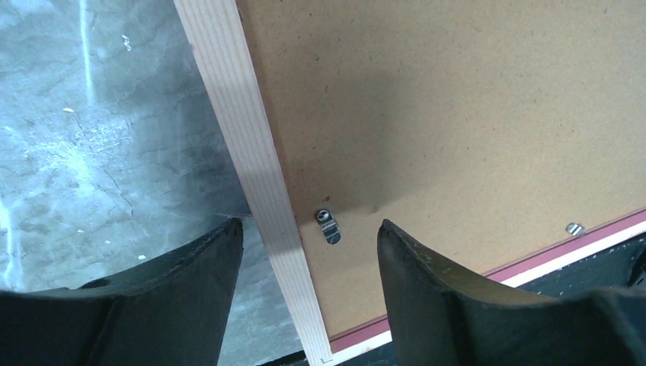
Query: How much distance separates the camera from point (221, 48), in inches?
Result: 3.8 in
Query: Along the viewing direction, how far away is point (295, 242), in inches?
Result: 5.8 in
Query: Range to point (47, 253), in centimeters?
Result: 13.0 cm
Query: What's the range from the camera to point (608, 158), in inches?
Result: 8.2 in
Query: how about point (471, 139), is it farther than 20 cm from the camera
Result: nope
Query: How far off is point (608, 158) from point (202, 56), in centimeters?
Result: 24.6 cm
